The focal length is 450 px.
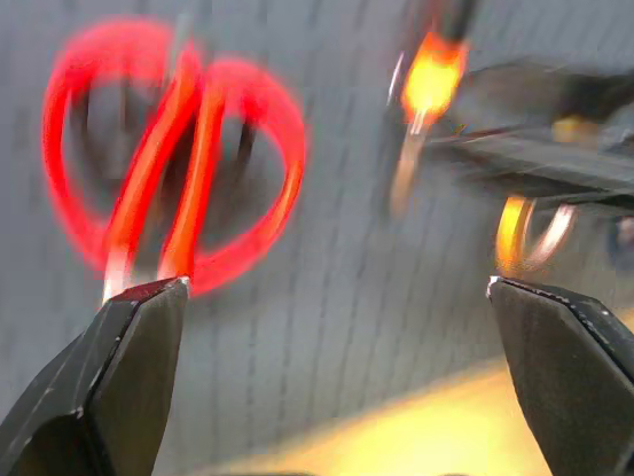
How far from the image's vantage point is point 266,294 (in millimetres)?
295

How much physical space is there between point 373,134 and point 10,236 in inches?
7.90

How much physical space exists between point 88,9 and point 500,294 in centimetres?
19.1

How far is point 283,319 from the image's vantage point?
31.3cm

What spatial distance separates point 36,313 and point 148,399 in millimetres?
194

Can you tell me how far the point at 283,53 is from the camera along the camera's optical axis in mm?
231

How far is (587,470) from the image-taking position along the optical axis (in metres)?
0.072

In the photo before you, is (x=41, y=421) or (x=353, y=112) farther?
(x=353, y=112)

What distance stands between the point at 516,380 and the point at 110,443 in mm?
80

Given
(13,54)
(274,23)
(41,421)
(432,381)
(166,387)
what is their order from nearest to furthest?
1. (41,421)
2. (166,387)
3. (13,54)
4. (274,23)
5. (432,381)

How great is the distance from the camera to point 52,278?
22.5 centimetres

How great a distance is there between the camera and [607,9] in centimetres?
33.7

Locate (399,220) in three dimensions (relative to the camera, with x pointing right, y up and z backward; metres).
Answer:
(0.058, 0.012, -0.322)

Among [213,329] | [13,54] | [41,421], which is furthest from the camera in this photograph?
[213,329]

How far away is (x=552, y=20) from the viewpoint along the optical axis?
0.312 m

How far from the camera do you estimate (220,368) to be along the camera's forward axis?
12.02 inches

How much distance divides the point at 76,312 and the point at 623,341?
247 mm

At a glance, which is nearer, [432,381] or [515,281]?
[515,281]

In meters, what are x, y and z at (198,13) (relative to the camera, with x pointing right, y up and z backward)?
(-0.053, 0.101, -0.204)

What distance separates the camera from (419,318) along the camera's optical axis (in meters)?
0.385

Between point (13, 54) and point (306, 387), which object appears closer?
point (13, 54)

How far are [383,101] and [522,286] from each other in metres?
0.195

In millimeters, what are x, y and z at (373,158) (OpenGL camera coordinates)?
(35, 49, -284)
